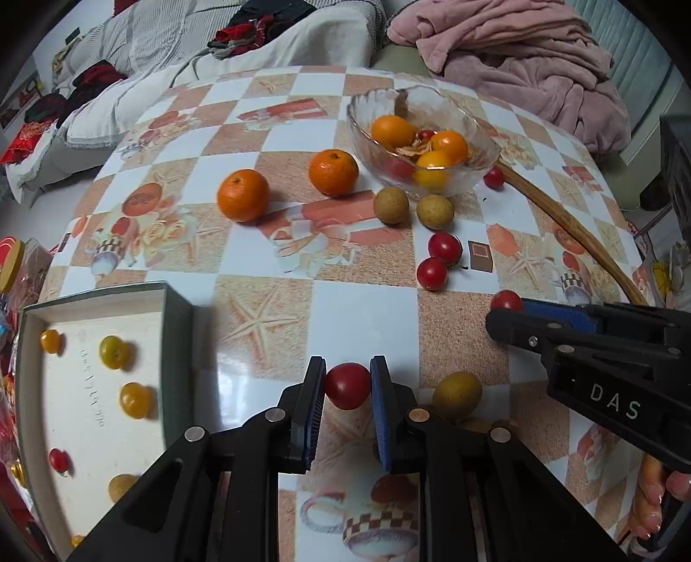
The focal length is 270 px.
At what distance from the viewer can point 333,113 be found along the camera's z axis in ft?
0.791

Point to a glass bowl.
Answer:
[475,130]

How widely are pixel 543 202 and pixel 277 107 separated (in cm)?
30.8

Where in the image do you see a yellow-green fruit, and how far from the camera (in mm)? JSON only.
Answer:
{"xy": [457, 394], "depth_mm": 122}

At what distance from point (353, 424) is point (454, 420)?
5.6 centimetres

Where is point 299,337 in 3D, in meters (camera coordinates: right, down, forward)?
(-0.028, 0.024, 0.151)

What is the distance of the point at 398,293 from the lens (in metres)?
0.165

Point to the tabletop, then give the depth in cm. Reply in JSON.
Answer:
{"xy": [363, 311], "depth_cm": 15.9}

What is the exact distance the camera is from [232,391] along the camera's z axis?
0.136 meters

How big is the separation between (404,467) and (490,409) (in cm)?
10.5

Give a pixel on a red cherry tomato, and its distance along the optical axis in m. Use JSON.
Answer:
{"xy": [348, 386], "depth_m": 0.108}

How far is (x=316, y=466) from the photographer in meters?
0.123

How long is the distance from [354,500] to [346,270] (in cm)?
14.0

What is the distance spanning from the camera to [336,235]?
17.9 cm

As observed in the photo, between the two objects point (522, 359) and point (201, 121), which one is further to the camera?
point (201, 121)

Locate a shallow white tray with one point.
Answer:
(99, 389)

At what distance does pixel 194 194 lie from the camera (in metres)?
0.190

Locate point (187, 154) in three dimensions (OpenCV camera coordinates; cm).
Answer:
(-16.6, -14.6, 21.1)

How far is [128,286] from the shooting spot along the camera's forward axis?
0.390 feet

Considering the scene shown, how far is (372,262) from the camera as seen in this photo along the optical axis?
17.3cm

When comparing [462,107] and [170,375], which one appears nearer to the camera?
[170,375]

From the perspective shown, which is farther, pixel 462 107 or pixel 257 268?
pixel 462 107
